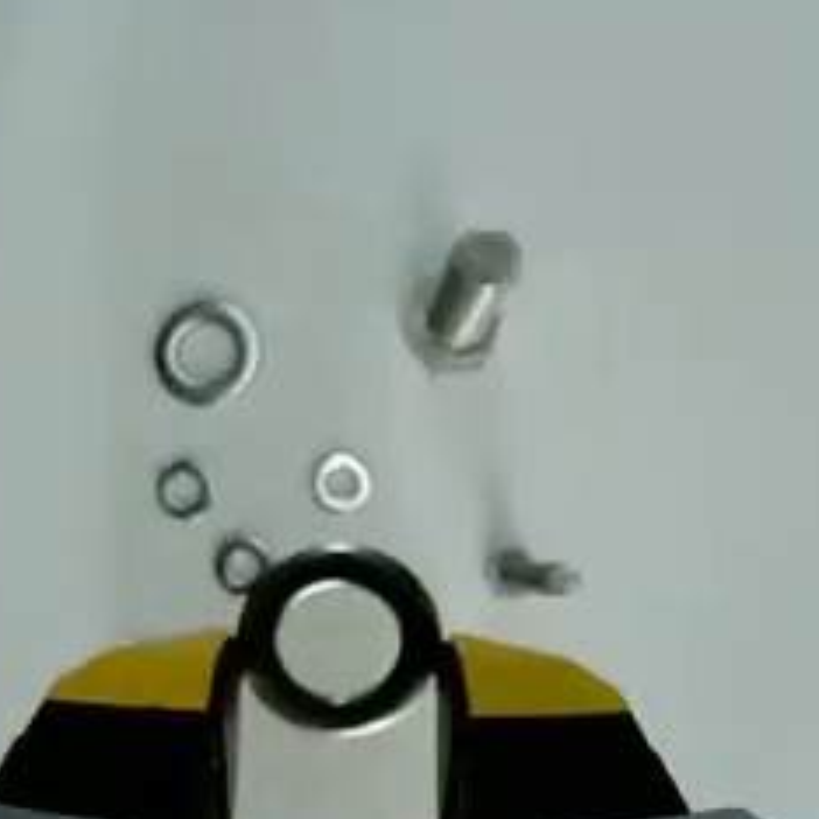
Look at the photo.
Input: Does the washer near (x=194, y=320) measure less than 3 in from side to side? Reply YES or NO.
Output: YES
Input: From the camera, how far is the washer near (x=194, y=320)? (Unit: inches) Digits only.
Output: 10.0
